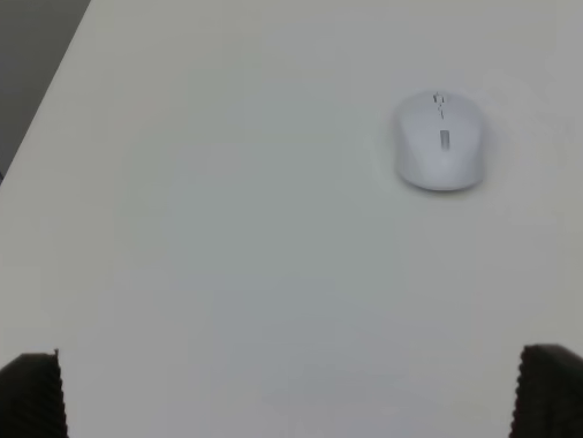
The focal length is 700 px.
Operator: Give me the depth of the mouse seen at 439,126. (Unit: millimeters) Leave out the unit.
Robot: 458
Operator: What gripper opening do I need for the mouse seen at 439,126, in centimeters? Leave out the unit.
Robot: 5.5
